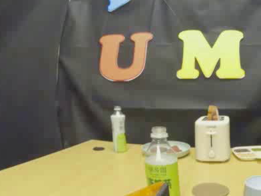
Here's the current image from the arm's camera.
distance the table near (73, 182) to point (222, 81) (cm) = 84.3
point (222, 81) depth value (cm) = 98.2
depth of the table near (73, 182) (cm) = 58.4
foreground pick, point (230, 104) vs point (238, 156) = point (238, 156)
point (183, 56) depth (from camera) (cm) = 107.8
point (164, 129) distance to camera (cm) = 38.6
